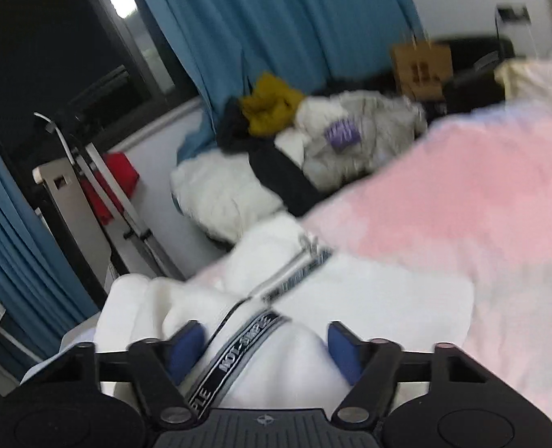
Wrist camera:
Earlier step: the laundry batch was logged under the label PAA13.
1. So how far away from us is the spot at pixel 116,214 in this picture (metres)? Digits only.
1.087
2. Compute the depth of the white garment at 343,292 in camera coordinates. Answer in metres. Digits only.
0.266
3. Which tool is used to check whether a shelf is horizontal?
A spirit level
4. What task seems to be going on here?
A gripper seems to be handling or sorting cloth items.
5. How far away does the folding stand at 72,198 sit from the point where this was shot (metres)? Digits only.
0.698
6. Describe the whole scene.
Black gripper fingers are at the bottom of the view, close to a crumpled white cloth with a dark printed band. Behind it is a pile of white, black, grey and yellow fabric. Blue curtains hang beside a window, and a metal frame stands on the left.
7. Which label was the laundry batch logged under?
PAA13
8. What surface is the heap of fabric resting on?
A pale pink sheet or cover
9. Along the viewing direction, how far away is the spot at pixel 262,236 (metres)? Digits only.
0.338
